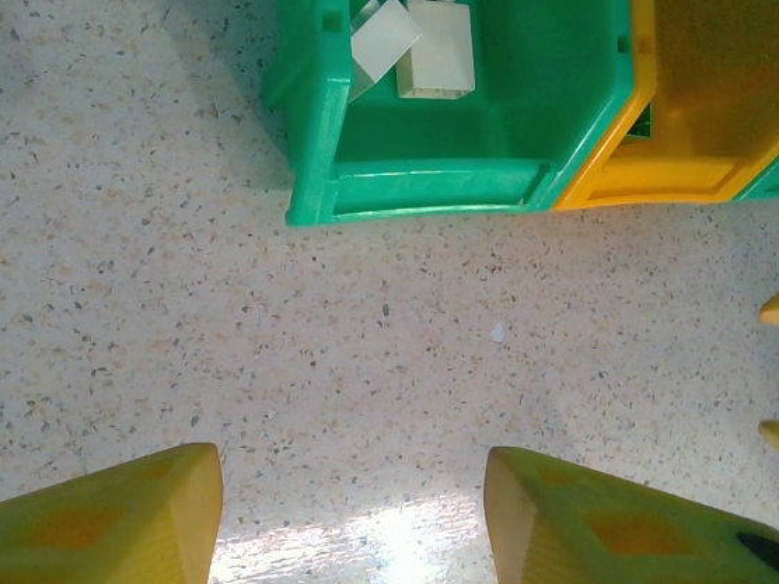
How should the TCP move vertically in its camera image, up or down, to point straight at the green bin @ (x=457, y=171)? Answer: up
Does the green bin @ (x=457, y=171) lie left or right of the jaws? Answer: right
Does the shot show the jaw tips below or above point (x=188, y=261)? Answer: below
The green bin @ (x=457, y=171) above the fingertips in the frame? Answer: yes
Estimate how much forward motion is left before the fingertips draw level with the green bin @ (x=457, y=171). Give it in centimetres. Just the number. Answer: 13.9
